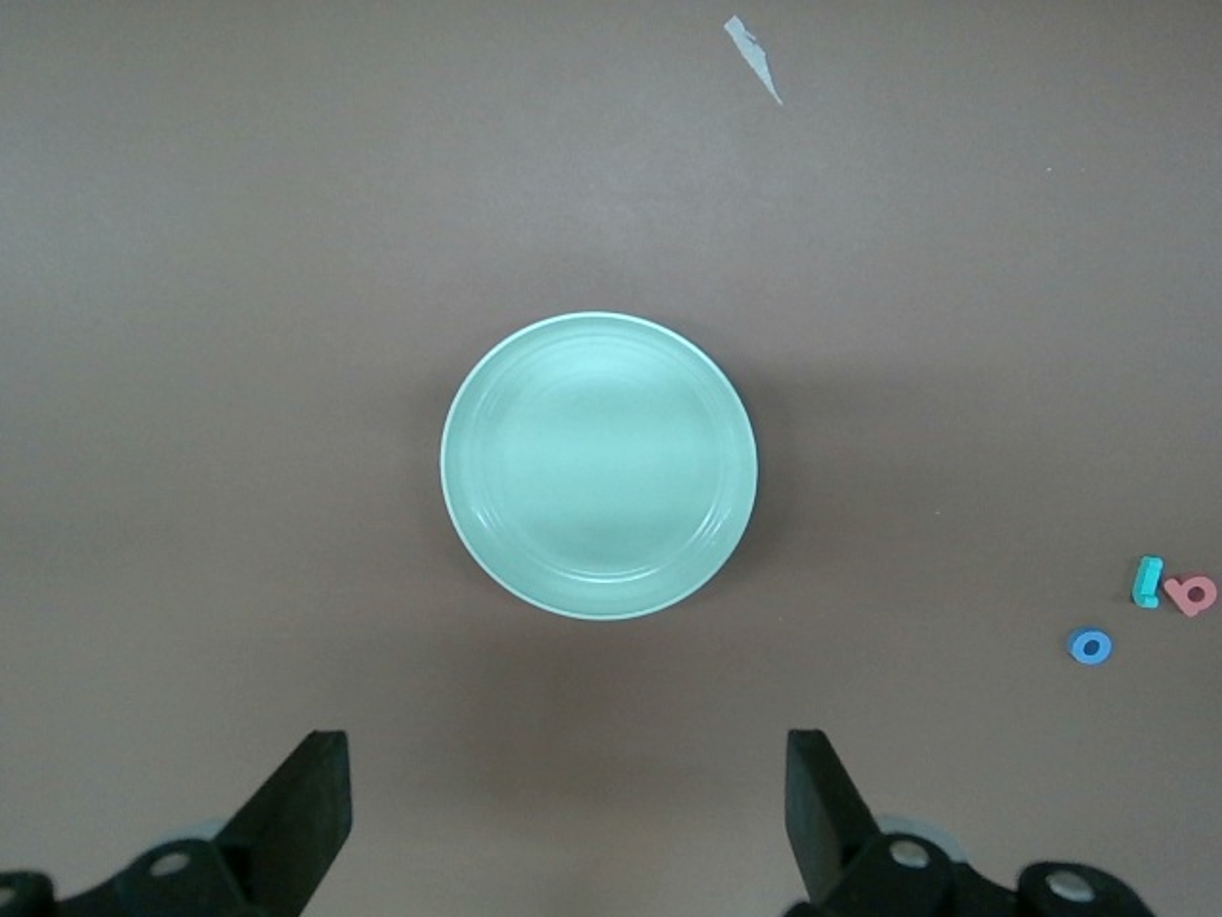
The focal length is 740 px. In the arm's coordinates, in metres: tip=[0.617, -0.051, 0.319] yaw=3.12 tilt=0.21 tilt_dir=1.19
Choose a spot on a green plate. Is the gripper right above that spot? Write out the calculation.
Green plate: pixel (600, 444)
Spot straight below the gripper: (637, 424)
Gap right in the image ~ -0.024 m
Gap up in the image ~ -0.013 m
Image right, in the arm's axes = (cos(yaw), sin(yaw)) = (cos(3.12), sin(3.12)) = (-1.000, 0.022)
Image up, in the arm's axes = (-sin(yaw), cos(yaw)) = (-0.022, -1.000)
Move = gap right * image right + gap up * image up = -0.024 * (-1.000, 0.022) + (-0.013) * (-0.022, -1.000) = (0.024, 0.012) m
New position = tip + move = (0.617, -0.051) + (0.024, 0.012) = (0.641, -0.039) m
Distance to move = sqrt(0.024**2 + 0.012**2) = 0.027 m
Lined up (within 0.02 m)? 0.027 >= 0.02, so no
